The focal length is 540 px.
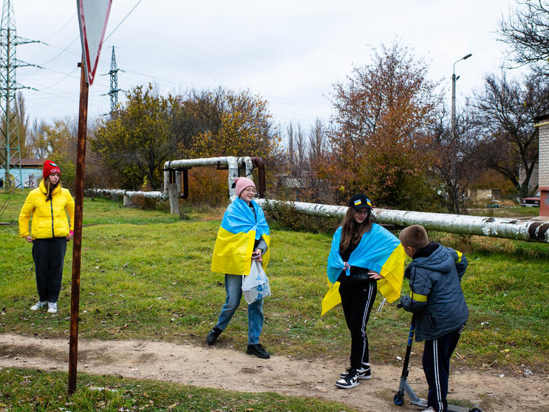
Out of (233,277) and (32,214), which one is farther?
(32,214)

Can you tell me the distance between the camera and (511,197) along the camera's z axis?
4125 centimetres

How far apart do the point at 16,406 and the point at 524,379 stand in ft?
15.2

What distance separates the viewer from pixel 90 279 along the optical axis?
9444 millimetres

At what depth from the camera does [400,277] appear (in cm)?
487

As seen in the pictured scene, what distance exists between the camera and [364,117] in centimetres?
2025

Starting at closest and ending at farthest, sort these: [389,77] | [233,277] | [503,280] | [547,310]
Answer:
1. [233,277]
2. [547,310]
3. [503,280]
4. [389,77]

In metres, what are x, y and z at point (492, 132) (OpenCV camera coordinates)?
(16.24, -5.45, 39.65)

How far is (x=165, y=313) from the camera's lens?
756 cm

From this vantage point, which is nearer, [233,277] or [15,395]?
[15,395]

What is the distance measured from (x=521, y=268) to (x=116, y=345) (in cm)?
705

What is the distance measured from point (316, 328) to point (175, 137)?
87.7 feet

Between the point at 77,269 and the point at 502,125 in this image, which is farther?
the point at 502,125

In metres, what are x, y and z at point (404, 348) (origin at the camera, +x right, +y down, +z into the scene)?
(1.52, 1.66, 6.22)

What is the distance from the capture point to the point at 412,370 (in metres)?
5.60

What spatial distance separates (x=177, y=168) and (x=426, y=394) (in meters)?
18.6

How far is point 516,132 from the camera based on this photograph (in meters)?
38.4

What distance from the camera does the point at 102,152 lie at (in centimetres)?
3223

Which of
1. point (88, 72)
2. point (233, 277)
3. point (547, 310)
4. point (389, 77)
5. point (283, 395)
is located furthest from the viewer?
point (389, 77)

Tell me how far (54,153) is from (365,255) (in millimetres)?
66414

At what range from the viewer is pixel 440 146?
1986 cm

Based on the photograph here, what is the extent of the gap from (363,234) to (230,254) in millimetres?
1549

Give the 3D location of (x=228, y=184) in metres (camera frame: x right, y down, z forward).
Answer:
(-1.88, -0.88, 22.09)
